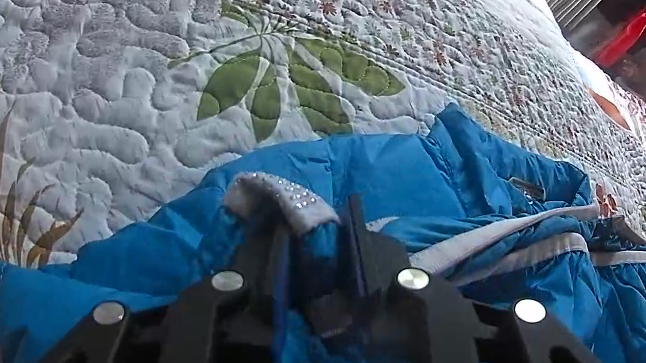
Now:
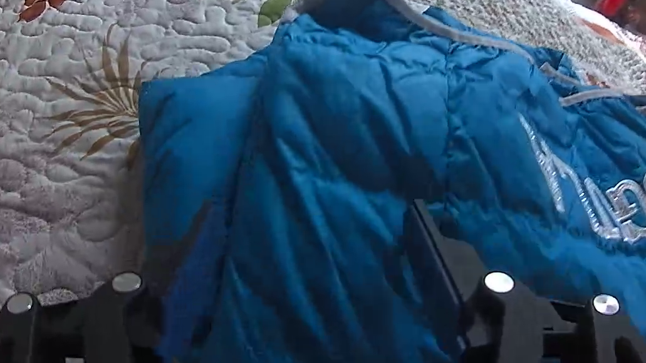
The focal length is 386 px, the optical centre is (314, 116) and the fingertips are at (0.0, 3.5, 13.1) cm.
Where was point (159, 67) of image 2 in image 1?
[41, 182]
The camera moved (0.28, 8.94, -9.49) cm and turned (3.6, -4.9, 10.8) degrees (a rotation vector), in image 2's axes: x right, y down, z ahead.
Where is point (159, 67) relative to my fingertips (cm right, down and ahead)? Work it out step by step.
Match in image 1: (41, 182)
Lens distortion: too large to triangulate
Depth by eye ≈ 23.4 cm
Right of the camera ≈ -10.0 cm
Down from the camera ≈ -3.1 cm
From the fingertips = (right, down, depth) − fingertips = (-10.0, -3.1, 23.4) − (0.0, 3.5, 13.1) = (-10.0, -6.6, 10.3) cm
Would closing now pinch that exact spot? no
